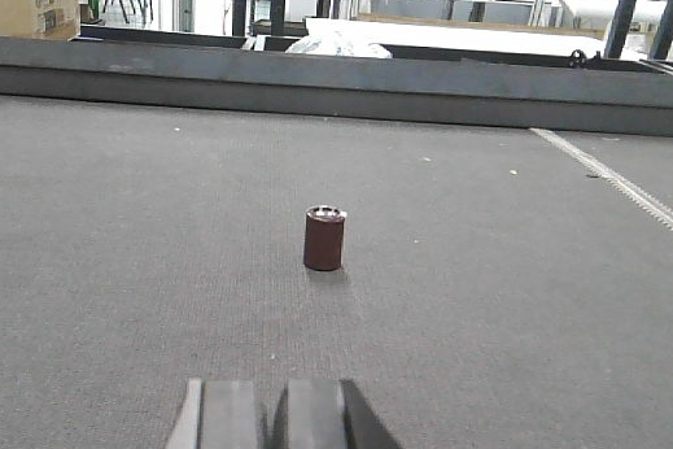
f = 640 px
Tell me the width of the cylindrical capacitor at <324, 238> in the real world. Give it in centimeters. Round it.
Just about 3 centimeters.
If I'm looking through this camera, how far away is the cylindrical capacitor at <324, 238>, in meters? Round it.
I'd estimate 0.47 meters.
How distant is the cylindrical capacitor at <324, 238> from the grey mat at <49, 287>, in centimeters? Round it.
Somewhere around 19 centimeters.
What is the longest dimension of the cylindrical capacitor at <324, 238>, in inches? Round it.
It's about 2 inches long.
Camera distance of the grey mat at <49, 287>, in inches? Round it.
Roughly 17 inches from the viewpoint.
